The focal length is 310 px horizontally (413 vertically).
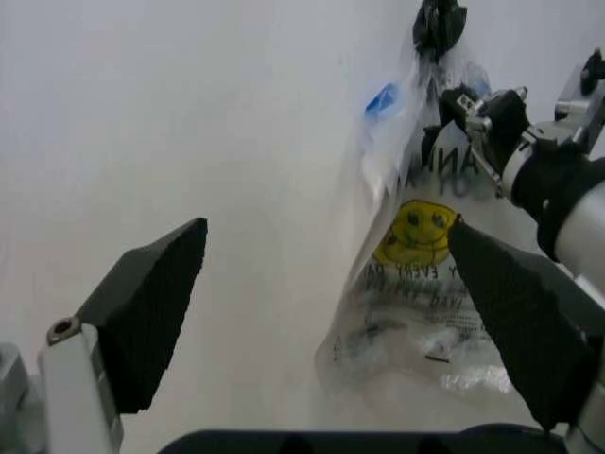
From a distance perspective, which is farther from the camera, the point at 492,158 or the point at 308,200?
the point at 308,200

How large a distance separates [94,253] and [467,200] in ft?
1.781

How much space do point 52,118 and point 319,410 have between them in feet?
1.674

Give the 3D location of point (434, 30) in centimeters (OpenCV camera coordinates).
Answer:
(17.5, -19.7, 40.6)

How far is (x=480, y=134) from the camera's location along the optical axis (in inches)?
13.13

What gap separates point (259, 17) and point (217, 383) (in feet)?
1.365

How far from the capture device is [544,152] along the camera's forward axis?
29.4 cm

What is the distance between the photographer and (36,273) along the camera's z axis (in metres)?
0.429

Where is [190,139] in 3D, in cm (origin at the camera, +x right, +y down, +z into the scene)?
(-15.6, -9.2, 42.4)

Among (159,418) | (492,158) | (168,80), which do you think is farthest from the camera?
(159,418)

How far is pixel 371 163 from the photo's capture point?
0.446 meters

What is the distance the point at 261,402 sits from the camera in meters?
0.510

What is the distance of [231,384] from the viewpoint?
0.497 m

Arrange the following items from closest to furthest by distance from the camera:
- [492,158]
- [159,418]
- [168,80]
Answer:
[492,158] → [168,80] → [159,418]

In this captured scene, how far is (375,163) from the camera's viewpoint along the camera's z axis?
436 millimetres

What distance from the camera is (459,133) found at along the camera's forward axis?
1.434ft

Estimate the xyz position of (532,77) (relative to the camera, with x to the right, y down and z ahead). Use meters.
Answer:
(0.353, -0.174, 0.470)

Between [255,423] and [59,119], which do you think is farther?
[255,423]

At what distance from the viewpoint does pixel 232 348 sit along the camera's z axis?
48.6cm

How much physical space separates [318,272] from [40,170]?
40.0 centimetres

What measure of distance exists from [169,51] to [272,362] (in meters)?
0.375

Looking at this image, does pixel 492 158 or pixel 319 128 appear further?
pixel 319 128

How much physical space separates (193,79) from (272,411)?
16.04 inches
